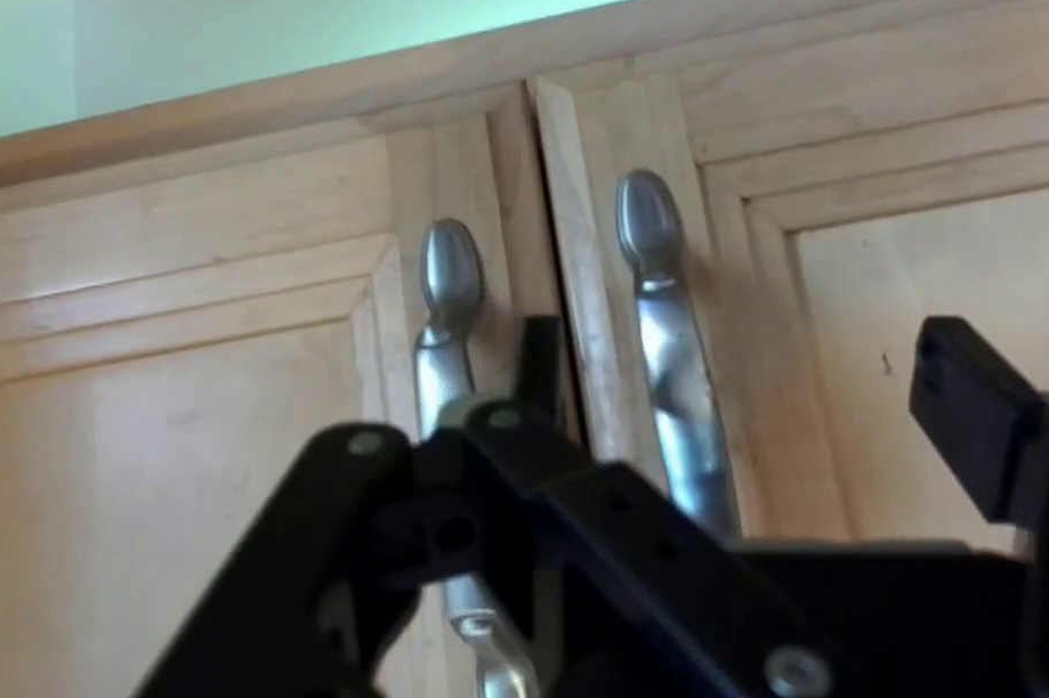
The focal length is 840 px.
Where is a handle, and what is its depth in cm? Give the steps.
Location: (650, 226)
Edge pixels: (645, 362), (703, 351)
Span in the image = sqrt((703 - 645)^2 + (362 - 351)^2) = 59 px
Physical span ≈ 1.3 cm
Distance = focal length * physical span / span in the image = 840 * 1.3 / 59 = 18.5 cm
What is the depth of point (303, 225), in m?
0.221
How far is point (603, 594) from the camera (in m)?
0.087
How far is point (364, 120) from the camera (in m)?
0.230
